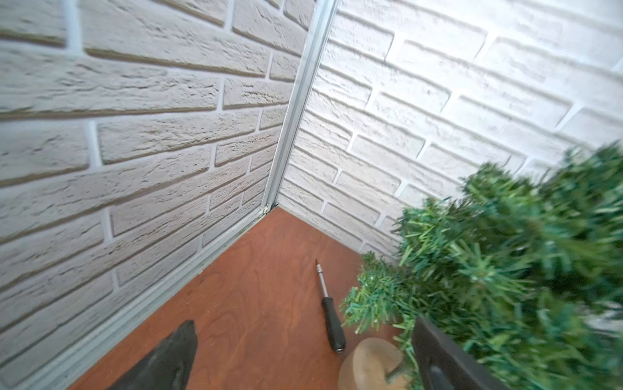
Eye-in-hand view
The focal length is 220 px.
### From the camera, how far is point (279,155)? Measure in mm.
Approx. 555 mm.

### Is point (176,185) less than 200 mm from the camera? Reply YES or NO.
NO.

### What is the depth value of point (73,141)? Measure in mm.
Approx. 174 mm.

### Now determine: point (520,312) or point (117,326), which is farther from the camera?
Point (117,326).

